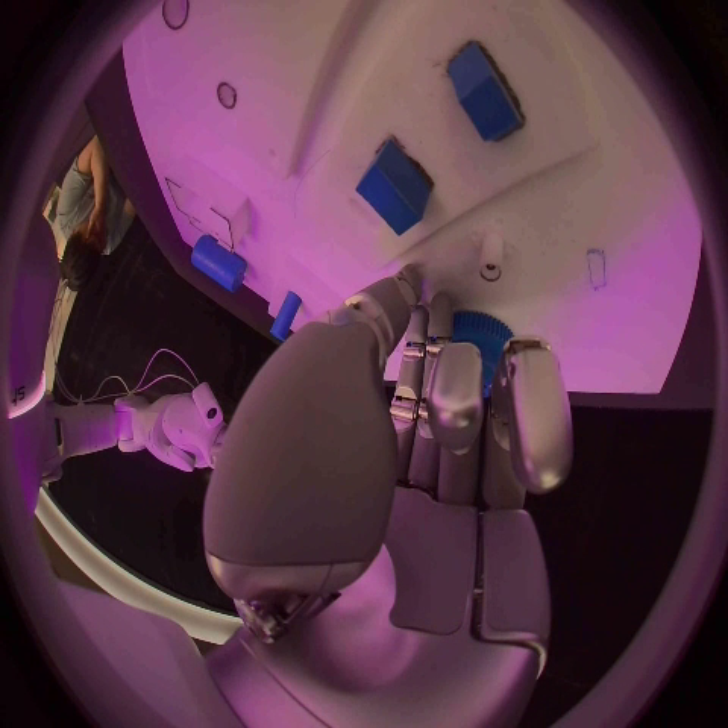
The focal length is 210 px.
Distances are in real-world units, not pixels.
- how far away is point (255, 231) from point (367, 246)
- 108 mm
- Depth reading at point (496, 217)?
- 65 mm
- Tell me the distance from the camera to point (211, 190).
- 98 mm
- Give me the depth of point (301, 257).
- 152 mm
- Camera-wise, point (548, 326) or point (255, 231), which is closer?
- Point (548, 326)
- How far from point (548, 326) is point (496, 217)?
- 66 mm
